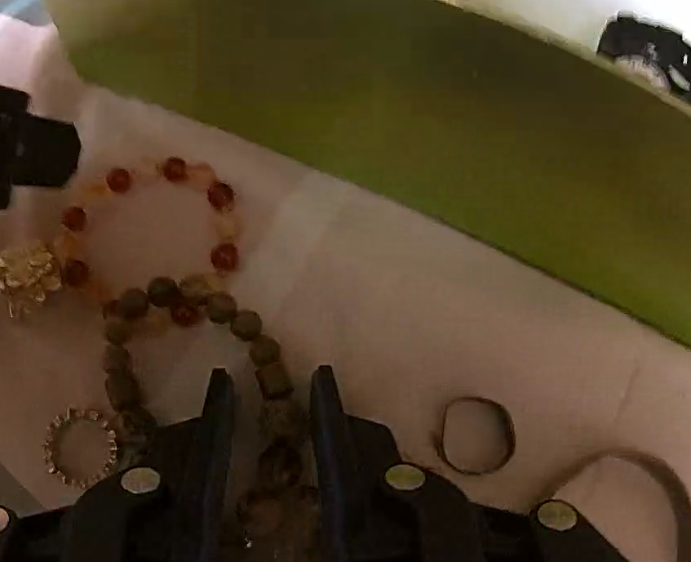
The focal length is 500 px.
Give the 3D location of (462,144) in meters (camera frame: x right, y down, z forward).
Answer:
(0.028, -0.032, 0.115)

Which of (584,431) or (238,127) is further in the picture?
(238,127)

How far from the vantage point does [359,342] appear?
0.13m

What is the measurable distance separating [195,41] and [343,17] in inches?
1.95

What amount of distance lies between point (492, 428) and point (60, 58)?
0.687 ft

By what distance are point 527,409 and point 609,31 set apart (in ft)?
0.50

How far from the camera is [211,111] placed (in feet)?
0.49

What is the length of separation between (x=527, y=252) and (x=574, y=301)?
0.02 m

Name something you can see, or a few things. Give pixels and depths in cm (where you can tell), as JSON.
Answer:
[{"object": "green box", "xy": [444, 118], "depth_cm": 11.0}, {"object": "gold charm", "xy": [25, 274], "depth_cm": 12.4}, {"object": "metal bangle", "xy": [655, 508]}, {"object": "small ring", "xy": [476, 434]}, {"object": "amber bead bracelet", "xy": [149, 214]}, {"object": "black watch", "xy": [655, 58], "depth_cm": 14.4}]

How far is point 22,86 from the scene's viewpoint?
0.16m

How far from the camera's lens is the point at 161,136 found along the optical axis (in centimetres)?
15.4

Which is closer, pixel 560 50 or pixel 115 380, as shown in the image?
pixel 560 50

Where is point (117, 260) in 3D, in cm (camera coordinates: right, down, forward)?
(-6.6, -0.6, 13.4)

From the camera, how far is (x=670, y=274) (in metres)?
0.11

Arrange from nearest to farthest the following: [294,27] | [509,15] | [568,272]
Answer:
[294,27] < [568,272] < [509,15]

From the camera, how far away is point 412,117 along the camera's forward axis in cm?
11.5

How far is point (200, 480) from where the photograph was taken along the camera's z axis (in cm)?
7.8

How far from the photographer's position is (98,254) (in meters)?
0.14
